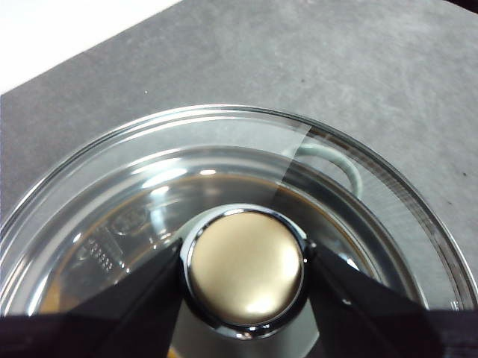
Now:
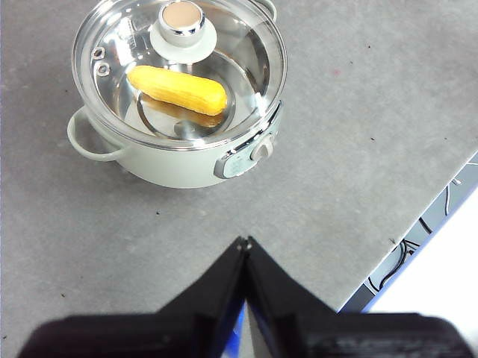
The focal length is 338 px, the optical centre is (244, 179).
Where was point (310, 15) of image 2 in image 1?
[367, 140]
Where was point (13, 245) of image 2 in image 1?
out of view
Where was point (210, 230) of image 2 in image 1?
out of view
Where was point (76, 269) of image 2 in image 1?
out of view
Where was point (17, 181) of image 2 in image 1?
out of view
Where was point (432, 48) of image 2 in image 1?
out of view
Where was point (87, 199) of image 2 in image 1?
out of view
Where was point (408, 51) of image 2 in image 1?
out of view
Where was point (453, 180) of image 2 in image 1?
out of view
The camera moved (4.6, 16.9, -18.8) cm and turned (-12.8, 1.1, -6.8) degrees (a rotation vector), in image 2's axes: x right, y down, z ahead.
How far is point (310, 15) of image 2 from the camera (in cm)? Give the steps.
Match in image 1: (367, 140)
Lens distortion: small
Without the rotation = (367, 140) rotated by (12.8, -1.1, 6.8) degrees = (374, 76)
Disparity in x = 374 − 310 = 64 px
Pixels from centre = 374 − 244 = 130 px
Depth = (focal length × move right − pixels from centre × move ahead) ÷ disparity = (338 × 4.6 − 130 × (-18.8)) ÷ 64 = (1554.8 − (-2444)) ÷ 64 = 3998.8 ÷ 64 = 62.5 cm
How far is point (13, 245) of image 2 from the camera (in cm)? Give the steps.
Match in image 1: out of view, so can't triangulate
Depth by eye ≈ 42.7 cm
